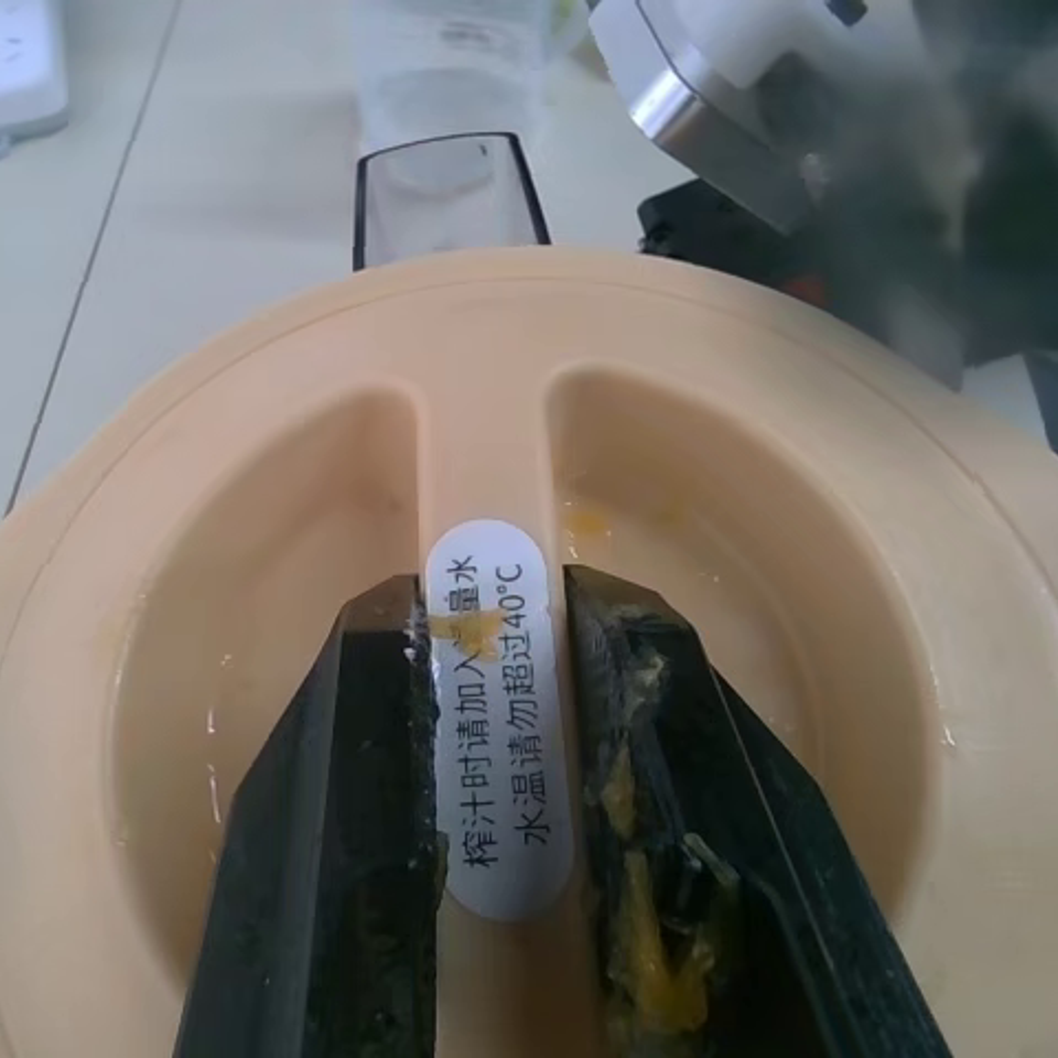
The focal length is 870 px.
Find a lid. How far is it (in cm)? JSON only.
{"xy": [887, 567], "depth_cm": 9.6}
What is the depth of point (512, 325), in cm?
11.4
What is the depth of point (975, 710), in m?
0.088
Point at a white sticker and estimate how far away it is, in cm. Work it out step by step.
Position in the image: (501, 761)
Endpoints: (476, 520), (515, 920)
Span in the image = sqrt((515 - 476)**2 + (920 - 520)**2) = 402 px
Real span ~ 4.1 cm
Distance from the camera = focal length * real span / span in the image = 870 * 4.1 / 402 = 8.9 cm
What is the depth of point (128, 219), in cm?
36.5
